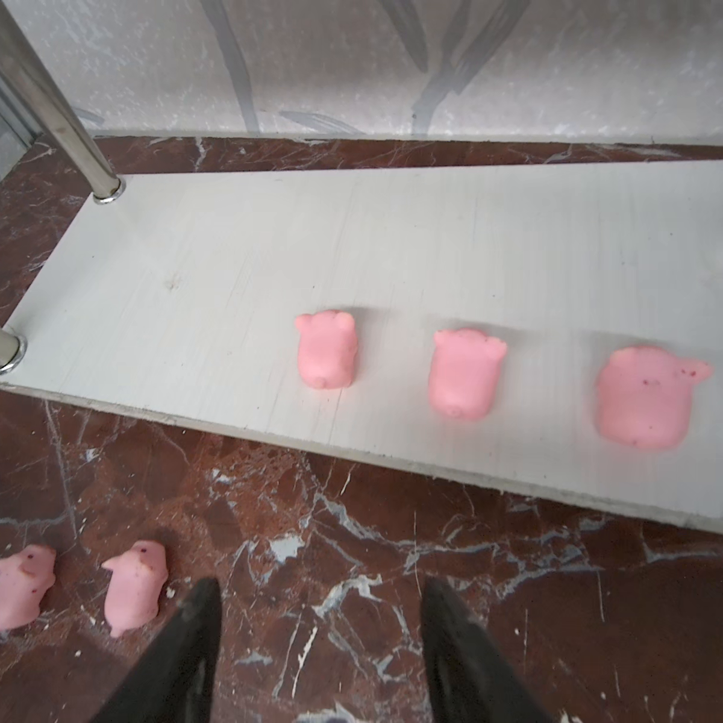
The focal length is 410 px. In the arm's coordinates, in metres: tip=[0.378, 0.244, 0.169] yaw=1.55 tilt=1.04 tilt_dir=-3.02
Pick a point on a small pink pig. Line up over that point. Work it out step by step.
Small pink pig: pixel (328, 344)
Spot straight below the gripper: (378, 619)
Error right in the image ≈ -0.006 m
Error up in the image ≈ 0.110 m
Image right, in the arm's axes = (cos(yaw), sin(yaw)) = (cos(1.55), sin(1.55)) = (0.021, 1.000)
Image up, in the arm's axes = (-sin(yaw), cos(yaw)) = (-1.000, 0.021)
Move = error right · image right + error up · image up = -0.006 · (0.021, 1.000) + 0.110 · (-1.000, 0.021) = (-0.110, -0.004) m
Goal = tip + move = (0.378, 0.244) + (-0.110, -0.004) = (0.268, 0.240) m
Length of the move = √((-0.110)² + (-0.004)²) = 0.110 m
Lined up before the move (within 0.02 m)? 0.110 ≥ 0.02, so no
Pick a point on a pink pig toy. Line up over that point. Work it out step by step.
Pink pig toy: pixel (23, 581)
Spot straight below the gripper: (378, 619)
Error right in the image ≈ -0.220 m
Error up in the image ≈ 0.022 m
Image right, in the arm's axes = (cos(yaw), sin(yaw)) = (cos(1.55), sin(1.55)) = (0.021, 1.000)
Image up, in the arm's axes = (-sin(yaw), cos(yaw)) = (-1.000, 0.021)
Move = error right · image right + error up · image up = -0.220 · (0.021, 1.000) + 0.022 · (-1.000, 0.021) = (-0.027, -0.220) m
Goal = tip + move = (0.378, 0.244) + (-0.027, -0.220) = (0.351, 0.024) m
Length of the move = √((-0.027)² + (-0.220)²) = 0.222 m
Lined up before the move (within 0.02 m)? 0.222 ≥ 0.02, so no
